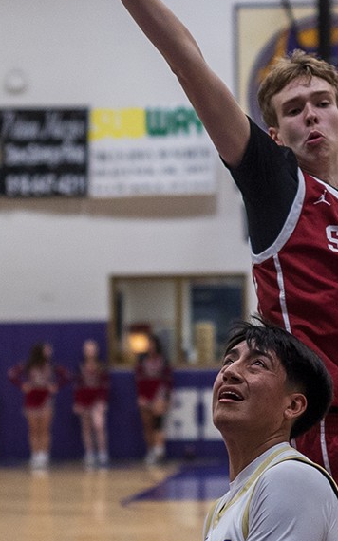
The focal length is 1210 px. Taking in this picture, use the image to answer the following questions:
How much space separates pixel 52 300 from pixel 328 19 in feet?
19.2

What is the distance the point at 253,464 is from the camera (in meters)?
2.38

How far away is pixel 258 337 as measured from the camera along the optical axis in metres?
2.40

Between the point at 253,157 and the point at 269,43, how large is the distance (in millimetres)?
16035

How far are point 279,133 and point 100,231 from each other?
15.6 metres

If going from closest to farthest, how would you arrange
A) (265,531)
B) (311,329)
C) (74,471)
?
(265,531), (311,329), (74,471)

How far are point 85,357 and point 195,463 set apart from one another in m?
2.33

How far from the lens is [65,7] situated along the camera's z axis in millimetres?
18757

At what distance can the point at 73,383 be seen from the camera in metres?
18.3

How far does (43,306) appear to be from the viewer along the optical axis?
60.7 ft

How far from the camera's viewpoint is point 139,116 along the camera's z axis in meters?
18.4

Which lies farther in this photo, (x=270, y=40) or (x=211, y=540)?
(x=270, y=40)

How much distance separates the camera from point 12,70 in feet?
61.4

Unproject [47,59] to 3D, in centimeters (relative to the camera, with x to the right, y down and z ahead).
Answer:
(-186, -325, 1874)

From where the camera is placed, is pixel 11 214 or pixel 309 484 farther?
pixel 11 214

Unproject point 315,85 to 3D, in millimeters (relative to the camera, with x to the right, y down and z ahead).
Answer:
(348, -438, 2869)

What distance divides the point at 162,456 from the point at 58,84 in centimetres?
589

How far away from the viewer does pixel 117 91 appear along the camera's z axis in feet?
60.9

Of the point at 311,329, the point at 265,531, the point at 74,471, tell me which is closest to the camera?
the point at 265,531

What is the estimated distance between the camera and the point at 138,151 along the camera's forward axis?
18363 mm

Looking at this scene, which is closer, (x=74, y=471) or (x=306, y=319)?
(x=306, y=319)

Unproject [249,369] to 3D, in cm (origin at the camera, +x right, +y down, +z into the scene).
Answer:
(16, 19, 236)

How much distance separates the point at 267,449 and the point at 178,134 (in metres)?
16.1
